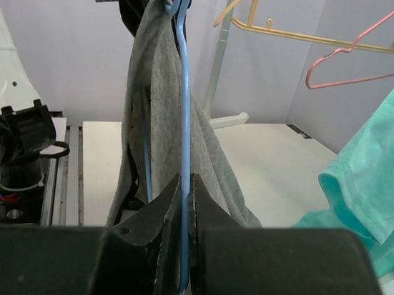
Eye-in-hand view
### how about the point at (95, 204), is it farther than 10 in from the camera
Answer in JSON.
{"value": true}

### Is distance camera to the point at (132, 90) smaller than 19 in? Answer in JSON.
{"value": true}

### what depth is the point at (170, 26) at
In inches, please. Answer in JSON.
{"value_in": 7.1}

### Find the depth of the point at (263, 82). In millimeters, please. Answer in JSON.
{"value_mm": 911}

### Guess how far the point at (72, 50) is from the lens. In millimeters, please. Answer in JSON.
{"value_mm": 689}

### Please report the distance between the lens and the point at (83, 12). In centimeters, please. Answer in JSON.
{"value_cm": 65.6}

